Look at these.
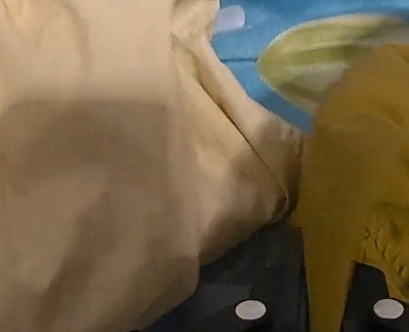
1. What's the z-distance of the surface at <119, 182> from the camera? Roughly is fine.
In camera coordinates, the surface at <119, 182> has a depth of 134 millimeters.
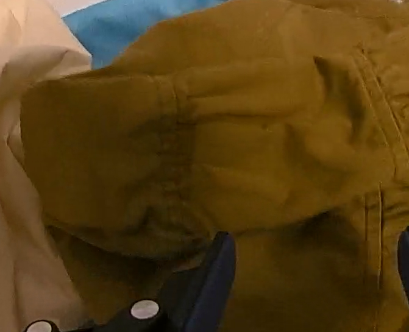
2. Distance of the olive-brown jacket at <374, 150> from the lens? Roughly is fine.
From the look of it, the olive-brown jacket at <374, 150> is 139 millimeters from the camera.
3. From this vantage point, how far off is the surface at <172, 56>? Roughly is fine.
From the look of it, the surface at <172, 56> is 152 millimeters from the camera.
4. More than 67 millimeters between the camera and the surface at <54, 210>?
Yes
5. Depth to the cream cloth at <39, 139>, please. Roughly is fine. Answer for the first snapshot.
The camera sees the cream cloth at <39, 139> at a depth of 132 millimeters.
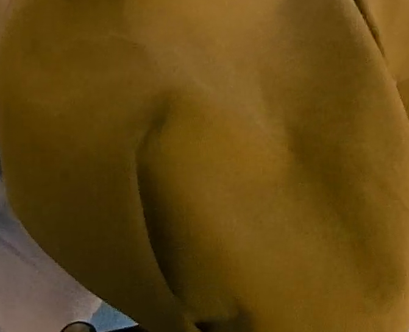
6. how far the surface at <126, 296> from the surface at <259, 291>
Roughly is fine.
The actual distance between the surface at <126, 296> and the surface at <259, 291> is close to 29 millimeters.
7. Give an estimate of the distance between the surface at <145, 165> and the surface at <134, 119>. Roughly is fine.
In the real scene, the surface at <145, 165> and the surface at <134, 119> are separated by 10 millimeters, point to point.
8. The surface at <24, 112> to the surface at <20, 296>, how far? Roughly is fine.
The direct distance between the surface at <24, 112> and the surface at <20, 296> works out to 88 millimeters.
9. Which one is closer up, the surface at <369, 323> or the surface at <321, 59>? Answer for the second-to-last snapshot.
Between the surface at <369, 323> and the surface at <321, 59>, the lens is nearest to the surface at <369, 323>.
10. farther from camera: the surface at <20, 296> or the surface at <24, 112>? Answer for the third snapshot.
Measured from the camera, the farther of the surface at <20, 296> and the surface at <24, 112> is the surface at <20, 296>.
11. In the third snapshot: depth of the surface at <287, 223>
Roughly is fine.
The range from the camera to the surface at <287, 223> is 79 millimeters.
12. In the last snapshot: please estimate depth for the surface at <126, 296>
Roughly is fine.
The distance from the camera to the surface at <126, 296> comes out to 77 millimeters.
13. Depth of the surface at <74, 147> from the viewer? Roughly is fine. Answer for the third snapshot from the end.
From the lens, the surface at <74, 147> is about 132 millimeters away.
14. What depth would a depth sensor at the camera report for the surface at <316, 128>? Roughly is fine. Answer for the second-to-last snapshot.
From where the picture was taken, the surface at <316, 128> is about 148 millimeters away.
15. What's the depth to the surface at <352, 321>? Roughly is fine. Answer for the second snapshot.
The camera is separated from the surface at <352, 321> by 128 millimeters.
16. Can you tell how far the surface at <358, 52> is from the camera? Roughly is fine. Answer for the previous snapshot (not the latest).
Looking through the camera, the surface at <358, 52> is about 156 millimeters away.
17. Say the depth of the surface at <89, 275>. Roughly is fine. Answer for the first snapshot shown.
In camera coordinates, the surface at <89, 275> has a depth of 131 millimeters.
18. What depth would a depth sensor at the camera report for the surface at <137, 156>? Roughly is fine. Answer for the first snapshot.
The surface at <137, 156> appears at a camera distance of 136 millimeters.
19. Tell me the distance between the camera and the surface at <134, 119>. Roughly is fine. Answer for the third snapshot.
The surface at <134, 119> is at a depth of 79 millimeters.
